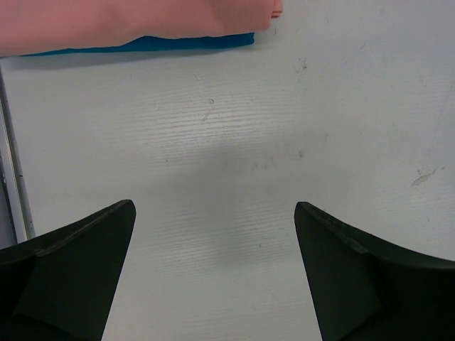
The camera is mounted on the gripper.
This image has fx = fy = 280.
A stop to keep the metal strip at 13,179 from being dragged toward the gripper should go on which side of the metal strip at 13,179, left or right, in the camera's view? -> right
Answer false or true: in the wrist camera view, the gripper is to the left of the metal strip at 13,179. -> false
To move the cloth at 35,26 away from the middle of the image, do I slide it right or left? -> left
